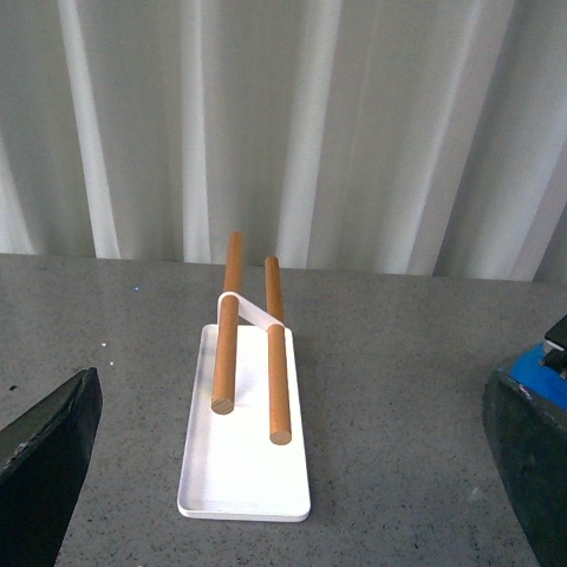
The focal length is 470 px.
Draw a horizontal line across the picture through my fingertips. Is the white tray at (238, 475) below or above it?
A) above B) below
B)
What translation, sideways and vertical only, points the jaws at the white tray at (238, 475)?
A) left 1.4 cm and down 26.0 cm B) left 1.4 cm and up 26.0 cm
A)
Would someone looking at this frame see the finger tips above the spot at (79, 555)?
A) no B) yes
B)
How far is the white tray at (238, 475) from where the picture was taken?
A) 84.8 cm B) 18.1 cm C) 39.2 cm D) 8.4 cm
C)
